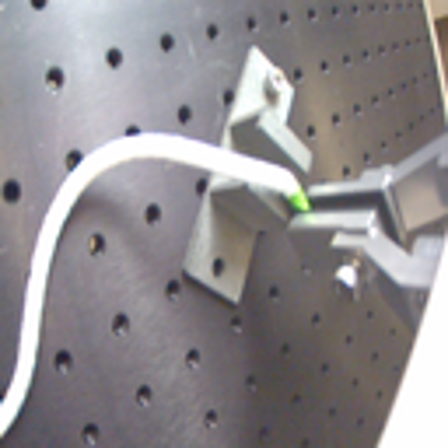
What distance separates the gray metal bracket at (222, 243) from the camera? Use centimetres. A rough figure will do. 16 cm
